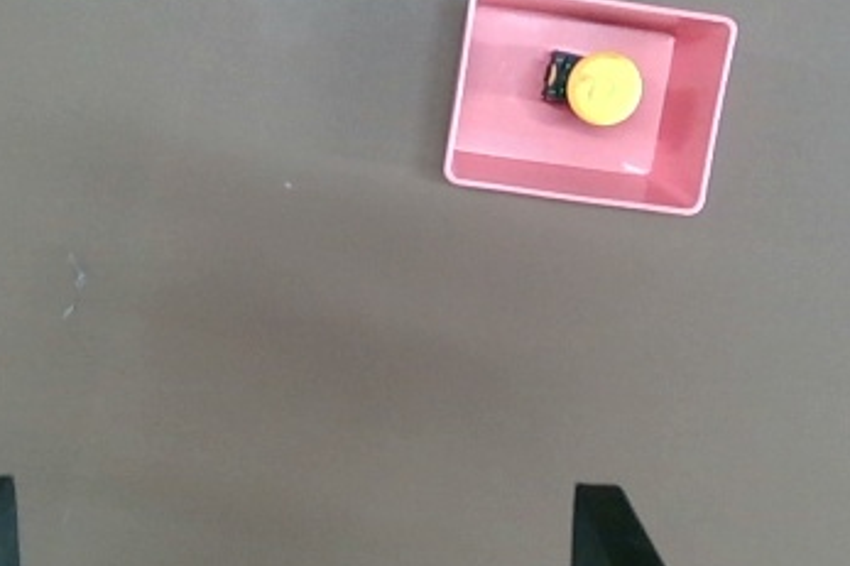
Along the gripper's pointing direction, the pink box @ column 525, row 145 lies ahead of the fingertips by 42 cm.
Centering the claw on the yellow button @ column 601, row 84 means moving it 14 cm to the right and 6 cm up.
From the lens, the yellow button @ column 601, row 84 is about 49 cm away.
